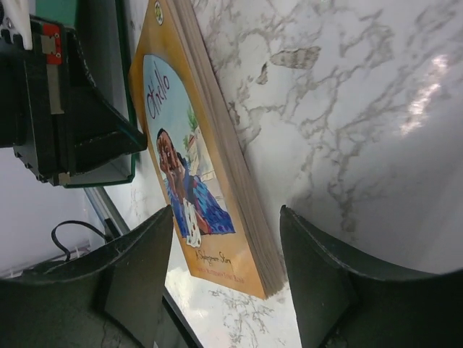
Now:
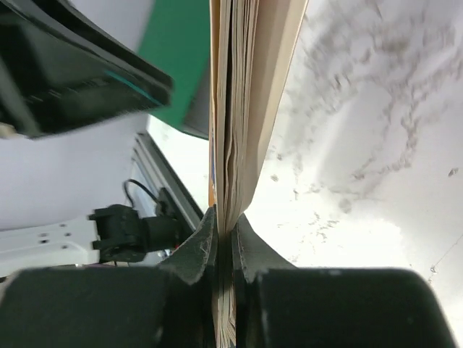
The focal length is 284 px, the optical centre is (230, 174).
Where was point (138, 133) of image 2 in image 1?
hidden
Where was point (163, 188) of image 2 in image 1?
[108, 218]
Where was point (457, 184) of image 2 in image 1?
hidden
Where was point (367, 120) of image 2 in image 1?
[282, 177]
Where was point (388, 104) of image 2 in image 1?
[306, 156]
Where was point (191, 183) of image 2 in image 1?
[128, 218]
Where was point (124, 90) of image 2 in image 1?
moved
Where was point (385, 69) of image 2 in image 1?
[291, 96]
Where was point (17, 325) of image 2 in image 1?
on the gripper
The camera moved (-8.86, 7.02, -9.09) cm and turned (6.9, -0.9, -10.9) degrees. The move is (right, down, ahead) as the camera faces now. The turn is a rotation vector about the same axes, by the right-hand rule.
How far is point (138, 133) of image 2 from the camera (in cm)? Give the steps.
Match in image 1: hidden, so can't triangulate
Estimated depth ~ 73.1 cm
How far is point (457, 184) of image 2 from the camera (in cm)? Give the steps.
Match in image 1: hidden, so can't triangulate
Estimated depth ~ 18.7 cm
